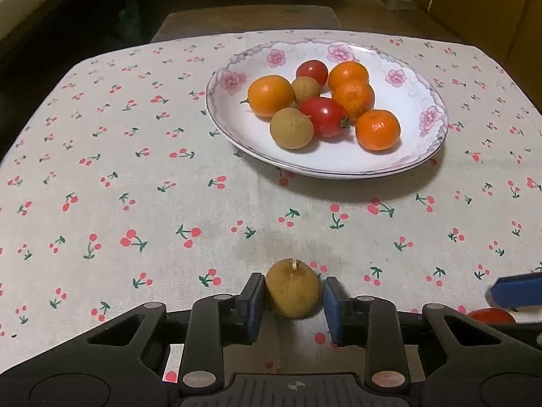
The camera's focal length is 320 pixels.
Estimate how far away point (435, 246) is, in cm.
19.6
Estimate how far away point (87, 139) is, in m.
0.238
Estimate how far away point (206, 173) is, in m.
0.220
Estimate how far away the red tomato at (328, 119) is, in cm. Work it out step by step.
Real size ≈ 3.3 cm
Edge pixels: (313, 97), (338, 134)
Size in pixels = √((338 − 313)² + (134 − 97)²) = 45 px
Distance = focal length × real size ÷ size in pixels = 320 × 3.3 ÷ 45 = 23.5 cm
